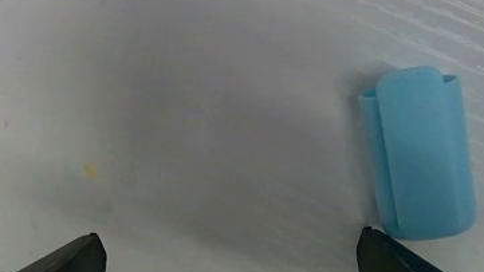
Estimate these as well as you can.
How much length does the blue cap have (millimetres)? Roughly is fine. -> 42 mm
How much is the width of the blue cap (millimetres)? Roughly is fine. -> 22 mm
